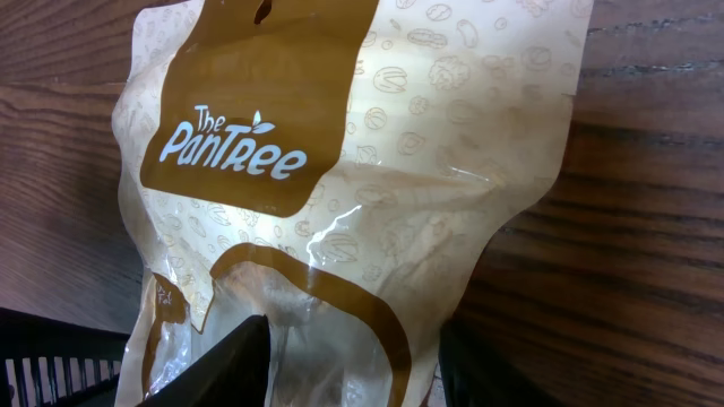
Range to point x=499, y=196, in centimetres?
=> About 8.1 cm
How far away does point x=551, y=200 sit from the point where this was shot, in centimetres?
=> About 8.2 cm
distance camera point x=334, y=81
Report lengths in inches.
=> About 3.2 in
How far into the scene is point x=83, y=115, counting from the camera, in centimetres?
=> About 17.6 cm
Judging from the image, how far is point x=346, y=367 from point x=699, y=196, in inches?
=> About 3.2 in
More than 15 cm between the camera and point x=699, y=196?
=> No
